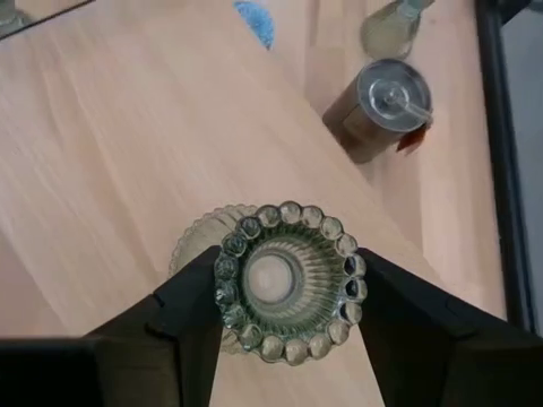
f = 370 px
The scene depth at the surface at [26, 158] is twenty centimetres.
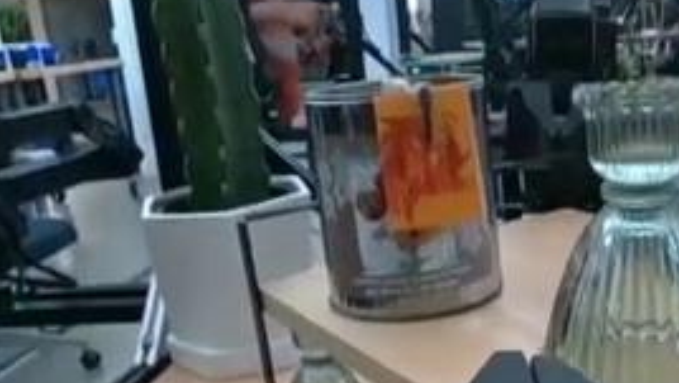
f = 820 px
The scene depth at the surface at [627, 270] is twenty-four centimetres.
